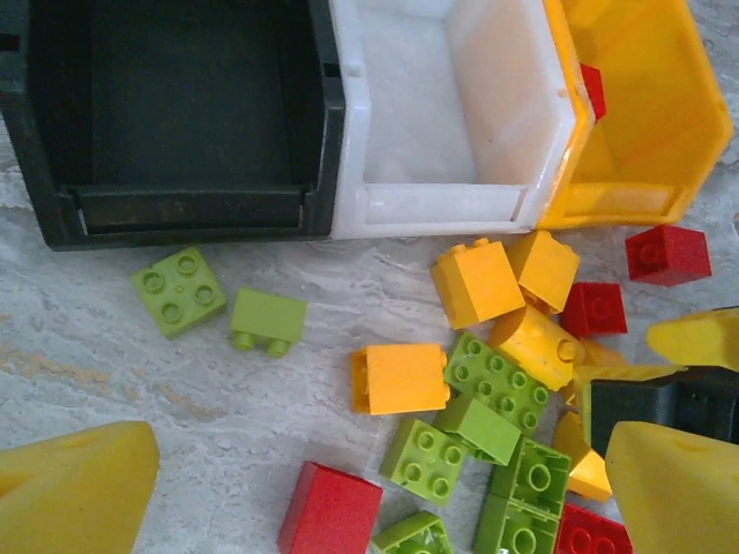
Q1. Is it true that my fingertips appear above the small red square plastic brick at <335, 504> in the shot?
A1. yes

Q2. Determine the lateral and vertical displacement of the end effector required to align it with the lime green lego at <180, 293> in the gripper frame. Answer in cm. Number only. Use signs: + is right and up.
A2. -9.1, -2.3

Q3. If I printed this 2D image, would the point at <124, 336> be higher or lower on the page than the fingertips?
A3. higher

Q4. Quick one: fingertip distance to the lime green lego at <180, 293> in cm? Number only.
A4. 14.6

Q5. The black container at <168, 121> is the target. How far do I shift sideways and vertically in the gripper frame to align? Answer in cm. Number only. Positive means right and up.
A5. -11.4, 4.3

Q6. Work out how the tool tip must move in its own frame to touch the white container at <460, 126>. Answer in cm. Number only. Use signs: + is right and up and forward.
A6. 5.3, 3.3, 24.9

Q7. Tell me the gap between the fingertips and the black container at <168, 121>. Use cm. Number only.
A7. 21.9

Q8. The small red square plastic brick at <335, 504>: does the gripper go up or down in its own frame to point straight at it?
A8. down

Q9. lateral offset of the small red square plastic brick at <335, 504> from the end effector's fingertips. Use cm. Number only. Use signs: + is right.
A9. -1.9

